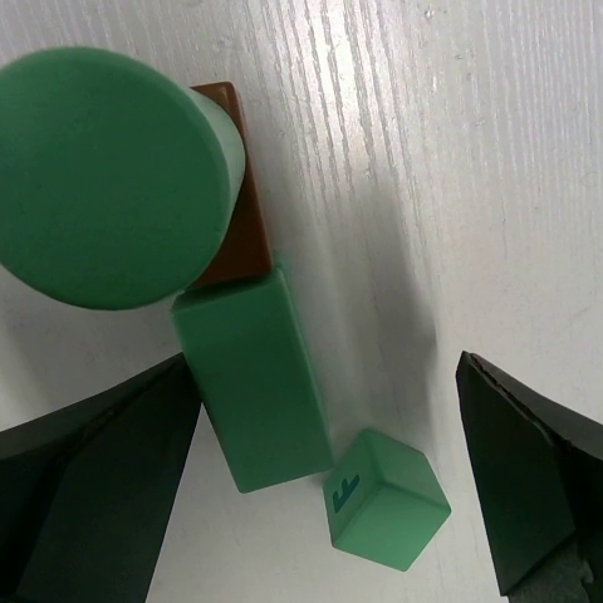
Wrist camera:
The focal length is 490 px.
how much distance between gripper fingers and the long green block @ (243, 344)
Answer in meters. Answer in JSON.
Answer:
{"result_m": 0.032}
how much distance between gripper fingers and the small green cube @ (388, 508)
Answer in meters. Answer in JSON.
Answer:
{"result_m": 0.050}
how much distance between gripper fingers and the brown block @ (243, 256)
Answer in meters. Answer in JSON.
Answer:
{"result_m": 0.046}
